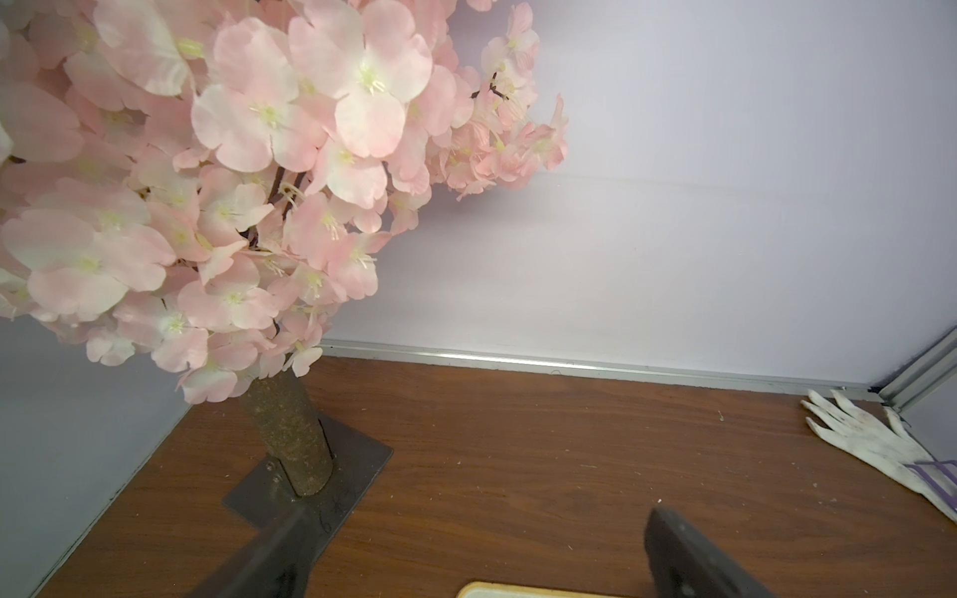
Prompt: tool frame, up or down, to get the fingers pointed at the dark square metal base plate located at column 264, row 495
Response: down

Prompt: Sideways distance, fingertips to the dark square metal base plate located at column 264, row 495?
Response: left 24.7 centimetres

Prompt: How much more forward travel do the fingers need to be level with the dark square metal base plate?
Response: about 19.6 centimetres

